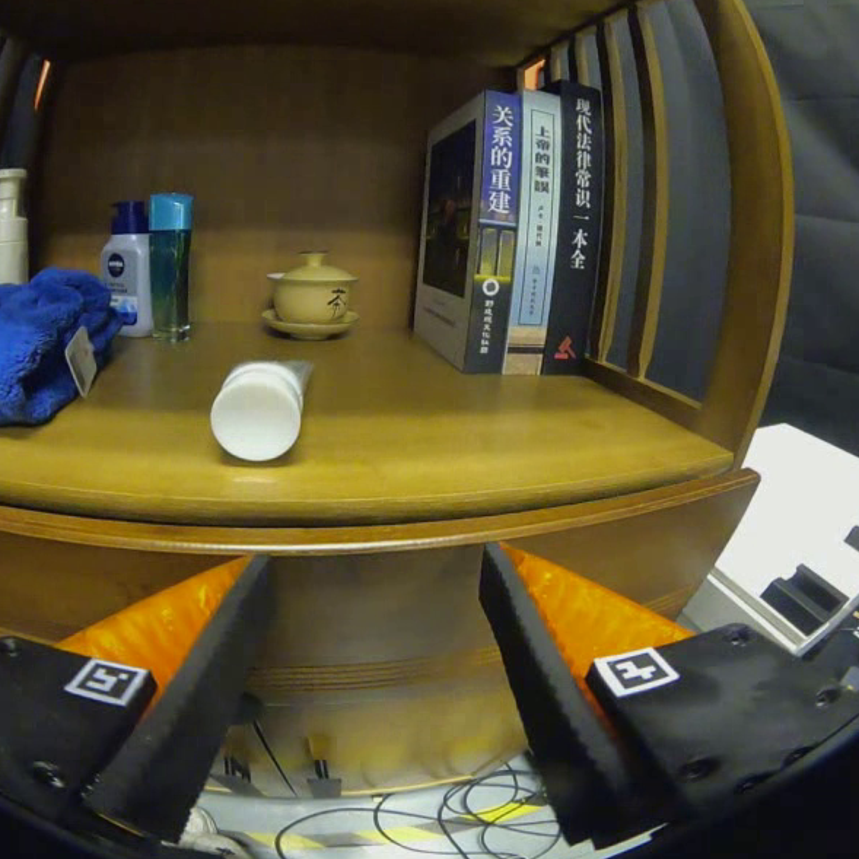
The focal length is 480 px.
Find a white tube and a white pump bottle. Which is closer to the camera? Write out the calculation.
White tube: pixel (260, 407), depth ≈ 18.6 cm
White pump bottle: pixel (8, 229), depth ≈ 31.8 cm
Comparison: 18.6 < 31.8
Answer: white tube
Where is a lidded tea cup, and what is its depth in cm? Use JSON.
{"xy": [309, 295], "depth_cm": 41.1}
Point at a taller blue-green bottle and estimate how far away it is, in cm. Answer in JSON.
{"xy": [169, 264], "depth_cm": 37.8}
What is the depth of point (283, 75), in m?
0.42
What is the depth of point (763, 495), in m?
0.43
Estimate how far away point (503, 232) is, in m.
0.32
